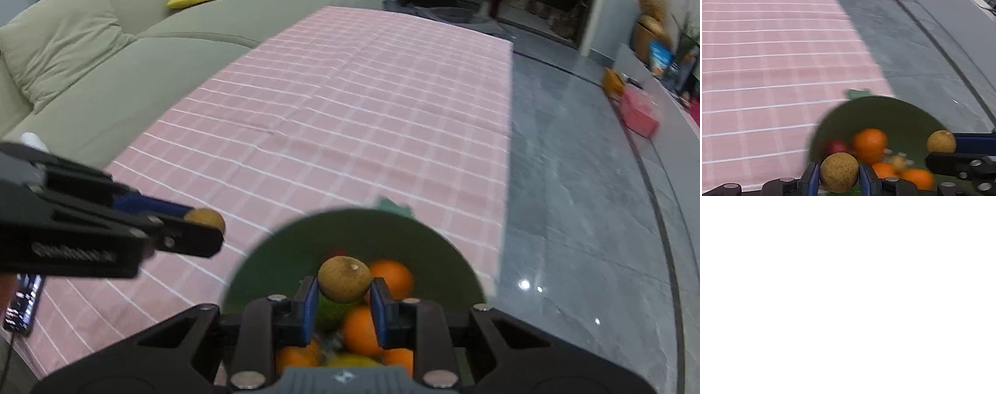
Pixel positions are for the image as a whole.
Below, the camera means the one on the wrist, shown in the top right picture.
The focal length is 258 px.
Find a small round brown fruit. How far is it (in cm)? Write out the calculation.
Location: (838, 172)
Edge pixels: (839, 152), (839, 193)
Span in pixels = 193 - 152 = 41 px
Real span ~ 2.5 cm
Depth = focal length * real span / span in pixels = 258 * 2.5 / 41 = 15.7 cm
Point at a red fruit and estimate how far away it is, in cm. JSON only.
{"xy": [836, 145], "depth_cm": 29.9}
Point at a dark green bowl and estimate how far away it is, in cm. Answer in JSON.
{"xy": [895, 112], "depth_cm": 32.6}
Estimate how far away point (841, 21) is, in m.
0.560
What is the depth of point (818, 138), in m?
0.257
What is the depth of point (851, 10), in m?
1.477
